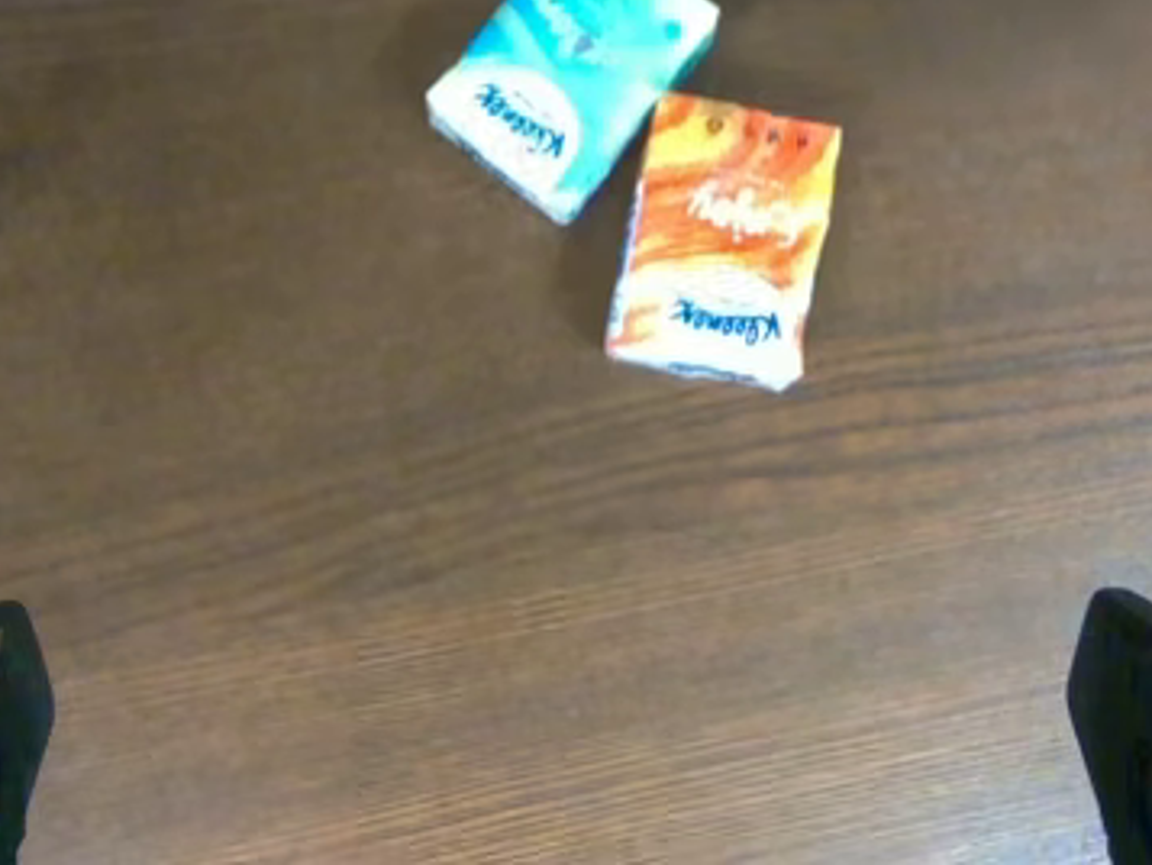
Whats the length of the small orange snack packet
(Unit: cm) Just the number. 7.5
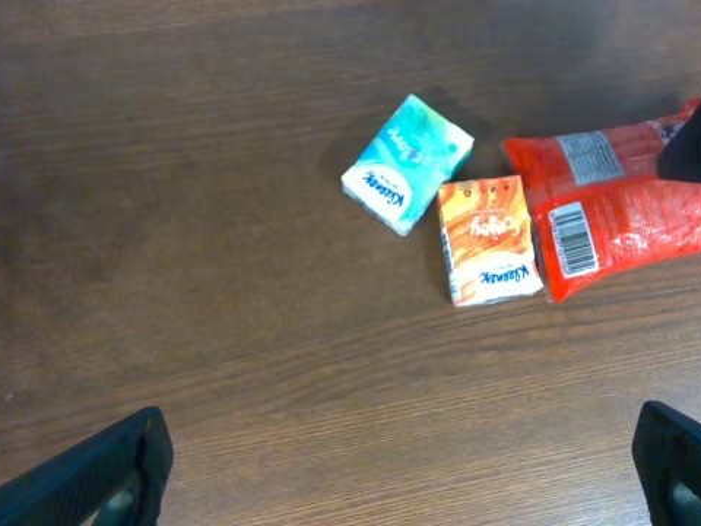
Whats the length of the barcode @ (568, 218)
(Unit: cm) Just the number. 4.3
